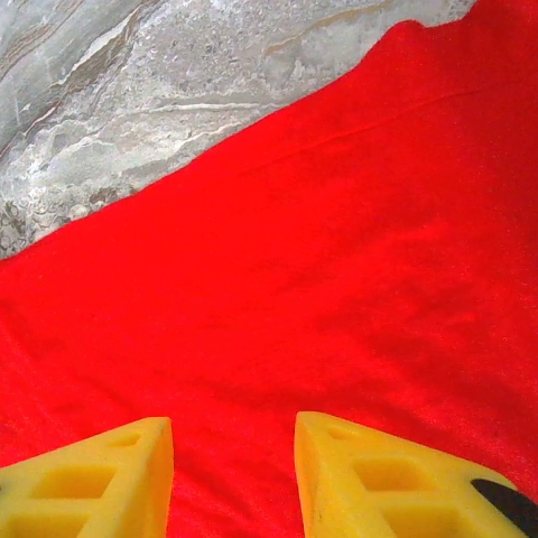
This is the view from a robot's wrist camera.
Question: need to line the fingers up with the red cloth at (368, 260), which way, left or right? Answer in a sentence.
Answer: Horizontally, the red cloth at (368, 260) is offset from the gripper to the right.

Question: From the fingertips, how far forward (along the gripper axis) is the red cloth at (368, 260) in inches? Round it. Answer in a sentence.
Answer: The remaining forward travel before the fingers are even with the red cloth at (368, 260) is 3 in.

